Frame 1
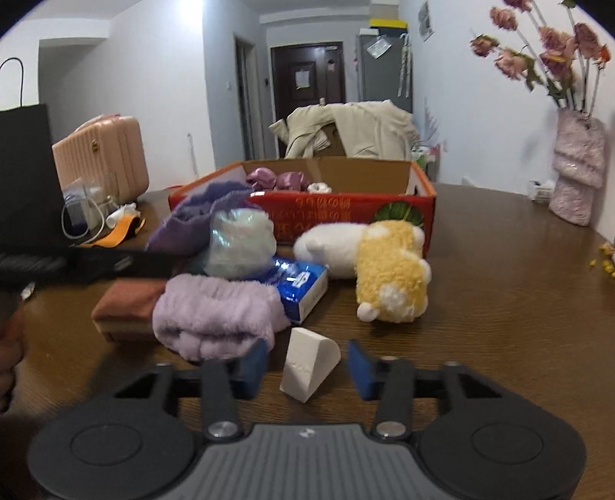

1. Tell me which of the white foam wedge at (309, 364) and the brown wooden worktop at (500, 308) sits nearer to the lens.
the white foam wedge
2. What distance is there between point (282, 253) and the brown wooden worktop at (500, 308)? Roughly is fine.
approx. 0.24 metres
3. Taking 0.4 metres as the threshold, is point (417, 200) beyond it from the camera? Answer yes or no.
no
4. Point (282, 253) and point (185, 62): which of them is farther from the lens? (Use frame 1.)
point (185, 62)
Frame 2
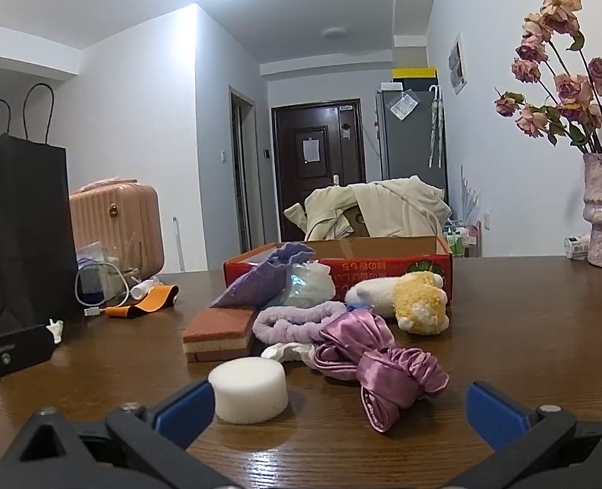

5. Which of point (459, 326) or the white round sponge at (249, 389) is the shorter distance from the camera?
the white round sponge at (249, 389)
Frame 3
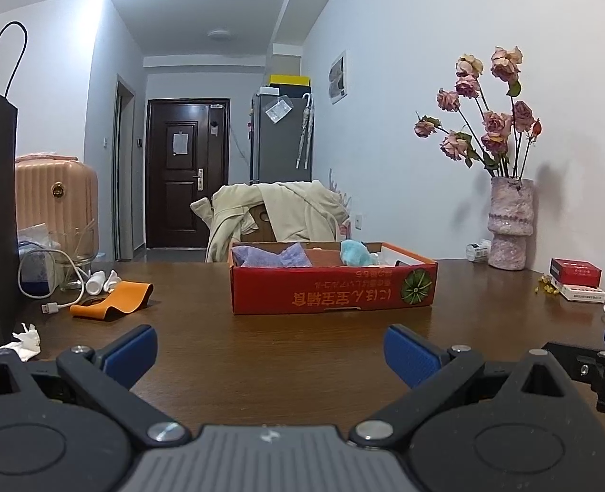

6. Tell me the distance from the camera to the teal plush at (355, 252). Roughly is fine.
approx. 0.62 metres
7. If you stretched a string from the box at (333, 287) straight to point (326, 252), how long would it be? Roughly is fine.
approx. 0.14 metres
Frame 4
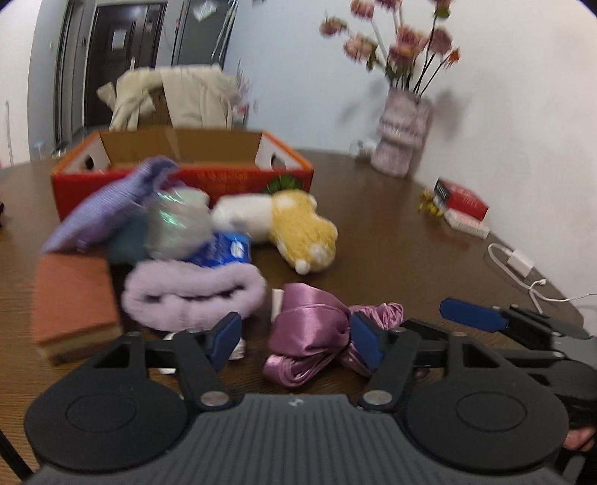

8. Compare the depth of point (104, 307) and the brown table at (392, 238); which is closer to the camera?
point (104, 307)
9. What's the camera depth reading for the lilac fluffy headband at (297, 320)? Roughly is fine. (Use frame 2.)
approx. 0.37 metres
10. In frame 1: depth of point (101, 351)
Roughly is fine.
approx. 0.20 metres
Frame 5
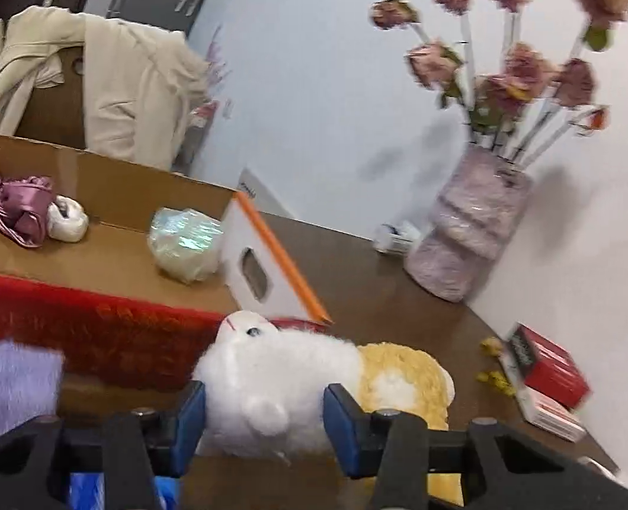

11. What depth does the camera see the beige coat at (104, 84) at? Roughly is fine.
approx. 0.87 metres
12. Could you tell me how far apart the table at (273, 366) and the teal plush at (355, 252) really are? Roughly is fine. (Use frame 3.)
approx. 0.32 metres
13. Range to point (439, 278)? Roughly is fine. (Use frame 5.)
approx. 0.68 metres
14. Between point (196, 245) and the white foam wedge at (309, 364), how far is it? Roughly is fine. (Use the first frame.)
approx. 0.15 metres
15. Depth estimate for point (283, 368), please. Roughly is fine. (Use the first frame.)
approx. 0.17 metres
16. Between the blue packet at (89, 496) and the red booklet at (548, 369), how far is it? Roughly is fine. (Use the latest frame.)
approx. 0.50 metres
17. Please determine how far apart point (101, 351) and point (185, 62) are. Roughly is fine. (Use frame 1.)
approx. 2.99 metres
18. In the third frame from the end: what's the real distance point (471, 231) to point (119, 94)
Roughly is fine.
approx. 3.78 metres
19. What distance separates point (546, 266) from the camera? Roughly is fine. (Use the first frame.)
approx. 0.27 metres
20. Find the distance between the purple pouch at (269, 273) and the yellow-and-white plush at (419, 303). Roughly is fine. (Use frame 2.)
approx. 0.17 metres
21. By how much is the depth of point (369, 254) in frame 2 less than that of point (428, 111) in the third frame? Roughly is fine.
0.61 metres
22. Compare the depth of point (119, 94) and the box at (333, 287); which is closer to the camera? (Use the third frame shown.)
the box at (333, 287)
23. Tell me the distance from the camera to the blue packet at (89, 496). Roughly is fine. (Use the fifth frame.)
approx. 0.15 metres
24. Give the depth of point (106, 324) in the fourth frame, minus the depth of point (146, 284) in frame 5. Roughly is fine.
-0.21 metres
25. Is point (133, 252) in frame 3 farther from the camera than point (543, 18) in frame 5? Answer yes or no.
yes
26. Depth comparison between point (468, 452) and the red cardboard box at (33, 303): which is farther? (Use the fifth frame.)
the red cardboard box at (33, 303)
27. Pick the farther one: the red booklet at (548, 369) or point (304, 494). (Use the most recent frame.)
the red booklet at (548, 369)
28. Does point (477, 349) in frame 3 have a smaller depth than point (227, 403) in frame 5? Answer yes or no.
no
